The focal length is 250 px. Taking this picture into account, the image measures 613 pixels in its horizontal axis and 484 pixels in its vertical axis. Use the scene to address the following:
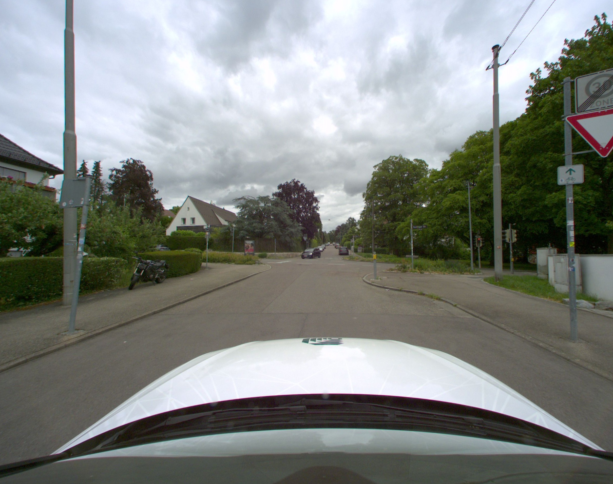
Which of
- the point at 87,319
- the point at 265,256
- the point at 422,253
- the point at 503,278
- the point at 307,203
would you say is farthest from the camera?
the point at 307,203

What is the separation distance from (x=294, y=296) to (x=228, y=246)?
1307 inches

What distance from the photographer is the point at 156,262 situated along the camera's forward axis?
10.3 meters

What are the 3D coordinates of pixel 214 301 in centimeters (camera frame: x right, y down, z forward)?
(-269, 172, 735)

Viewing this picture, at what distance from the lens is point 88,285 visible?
8539 millimetres

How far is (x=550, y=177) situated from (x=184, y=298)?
19.2 meters

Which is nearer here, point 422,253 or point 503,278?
point 503,278

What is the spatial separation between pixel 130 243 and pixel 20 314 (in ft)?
25.5

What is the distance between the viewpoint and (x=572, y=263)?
6491 mm

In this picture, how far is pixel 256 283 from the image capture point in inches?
409

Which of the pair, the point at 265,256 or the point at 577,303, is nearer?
the point at 577,303

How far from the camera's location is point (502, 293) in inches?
278

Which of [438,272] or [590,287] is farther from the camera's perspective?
[438,272]

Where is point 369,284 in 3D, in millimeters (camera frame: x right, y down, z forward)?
(2449, 1635, 9415)

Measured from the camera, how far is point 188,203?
49.7 meters

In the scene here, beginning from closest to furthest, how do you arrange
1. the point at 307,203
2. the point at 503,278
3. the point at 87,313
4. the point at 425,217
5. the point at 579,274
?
the point at 87,313 < the point at 579,274 < the point at 503,278 < the point at 425,217 < the point at 307,203

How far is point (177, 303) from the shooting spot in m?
7.11

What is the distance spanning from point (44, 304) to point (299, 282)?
24.5 ft

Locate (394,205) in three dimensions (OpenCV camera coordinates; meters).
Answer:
(13.97, -5.76, 38.18)

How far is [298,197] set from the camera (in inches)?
2212

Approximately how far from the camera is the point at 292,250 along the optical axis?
44081mm

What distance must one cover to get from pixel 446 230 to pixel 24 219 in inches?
1153

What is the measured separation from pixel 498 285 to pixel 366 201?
35.1 metres
